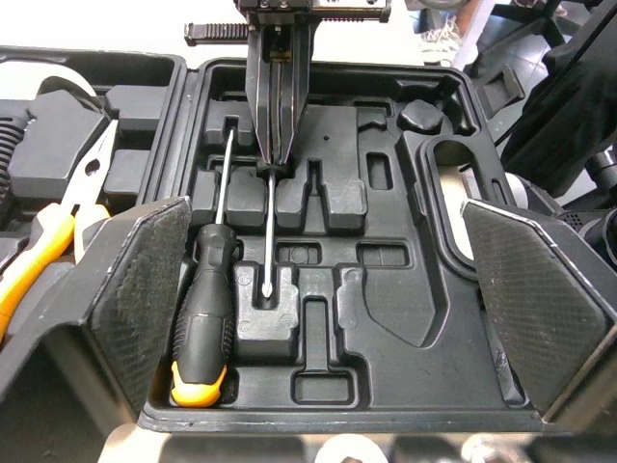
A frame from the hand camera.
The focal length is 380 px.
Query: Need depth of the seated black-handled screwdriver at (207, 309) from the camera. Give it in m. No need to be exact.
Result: Around 0.16 meters
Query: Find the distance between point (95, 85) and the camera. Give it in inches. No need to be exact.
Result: Around 10 inches
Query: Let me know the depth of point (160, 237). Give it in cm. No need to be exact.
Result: Around 8 centimeters
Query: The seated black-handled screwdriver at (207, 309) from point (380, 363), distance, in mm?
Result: Around 78 millimeters
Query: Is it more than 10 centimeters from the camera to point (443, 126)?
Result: Yes
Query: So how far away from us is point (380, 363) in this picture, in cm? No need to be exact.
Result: Around 16 centimeters
